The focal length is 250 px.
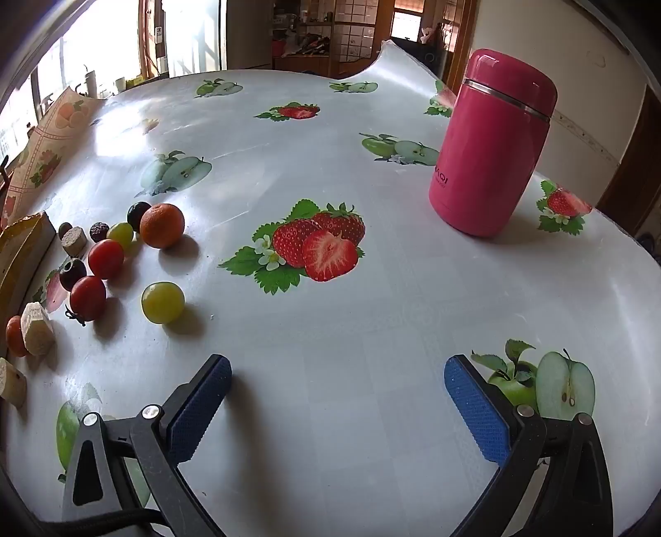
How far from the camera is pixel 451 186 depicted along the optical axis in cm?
15.3

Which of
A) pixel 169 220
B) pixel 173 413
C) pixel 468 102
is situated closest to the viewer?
pixel 173 413

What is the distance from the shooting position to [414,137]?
0.896 feet

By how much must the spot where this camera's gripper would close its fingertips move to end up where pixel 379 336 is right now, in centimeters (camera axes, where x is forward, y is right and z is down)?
(-0.9, 1.9, -1.1)

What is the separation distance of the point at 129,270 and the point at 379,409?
189mm

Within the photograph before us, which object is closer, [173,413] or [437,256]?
[173,413]

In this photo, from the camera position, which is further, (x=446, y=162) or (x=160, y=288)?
(x=446, y=162)

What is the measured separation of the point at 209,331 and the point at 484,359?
0.143m

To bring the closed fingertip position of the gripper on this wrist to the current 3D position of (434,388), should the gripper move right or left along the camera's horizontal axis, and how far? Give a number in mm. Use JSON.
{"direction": "right", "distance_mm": 44}

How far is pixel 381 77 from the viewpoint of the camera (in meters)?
0.365

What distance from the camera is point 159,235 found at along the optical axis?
0.142 meters

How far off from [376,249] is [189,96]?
460 mm

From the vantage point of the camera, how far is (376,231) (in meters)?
0.164

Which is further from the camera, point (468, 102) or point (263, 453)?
point (468, 102)

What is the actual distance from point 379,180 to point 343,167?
0.124 ft

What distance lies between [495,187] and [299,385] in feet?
0.531

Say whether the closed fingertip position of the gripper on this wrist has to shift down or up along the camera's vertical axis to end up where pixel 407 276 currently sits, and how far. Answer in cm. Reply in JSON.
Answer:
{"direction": "up", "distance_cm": 4.1}

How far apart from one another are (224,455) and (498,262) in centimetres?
19.6

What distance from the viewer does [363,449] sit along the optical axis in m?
0.087

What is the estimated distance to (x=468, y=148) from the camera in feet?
0.416

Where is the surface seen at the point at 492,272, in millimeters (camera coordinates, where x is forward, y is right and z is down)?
(148, 104, -8)

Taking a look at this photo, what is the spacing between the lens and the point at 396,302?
13.2 cm

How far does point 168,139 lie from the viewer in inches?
9.53

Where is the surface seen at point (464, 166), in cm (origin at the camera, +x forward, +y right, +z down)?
(13.7, 8.2, -7.6)

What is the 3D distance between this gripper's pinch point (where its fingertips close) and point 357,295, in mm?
33

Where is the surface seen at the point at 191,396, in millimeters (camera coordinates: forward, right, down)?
(71, -50, 39)

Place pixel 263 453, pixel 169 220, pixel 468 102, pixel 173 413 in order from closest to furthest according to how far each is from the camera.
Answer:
pixel 173 413
pixel 263 453
pixel 468 102
pixel 169 220
